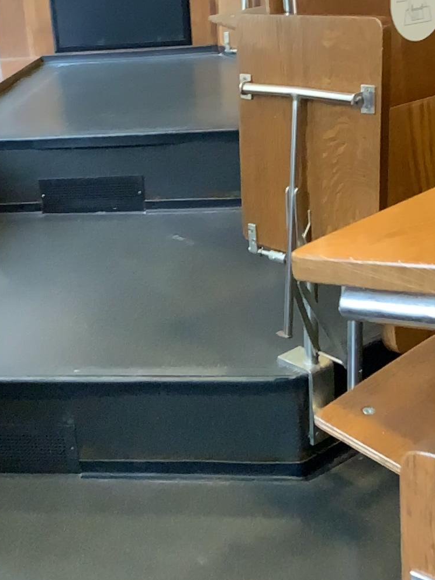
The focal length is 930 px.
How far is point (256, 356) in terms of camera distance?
70.9 inches

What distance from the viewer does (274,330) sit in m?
1.85

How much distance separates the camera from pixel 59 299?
2095 mm

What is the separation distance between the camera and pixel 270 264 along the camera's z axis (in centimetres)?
202

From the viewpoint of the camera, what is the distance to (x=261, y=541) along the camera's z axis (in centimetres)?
163

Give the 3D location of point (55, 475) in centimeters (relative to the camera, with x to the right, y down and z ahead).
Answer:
(-32, 36, 183)

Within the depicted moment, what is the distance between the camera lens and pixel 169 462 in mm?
1818

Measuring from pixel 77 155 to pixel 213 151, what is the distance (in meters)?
0.39

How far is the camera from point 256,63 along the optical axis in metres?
1.55

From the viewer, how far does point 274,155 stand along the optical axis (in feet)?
5.28

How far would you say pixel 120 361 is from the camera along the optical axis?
5.93ft

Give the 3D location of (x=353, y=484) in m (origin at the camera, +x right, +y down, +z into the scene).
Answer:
(0.25, 0.36, 1.78)

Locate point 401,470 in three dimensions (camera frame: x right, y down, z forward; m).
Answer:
(0.13, 0.13, 0.71)
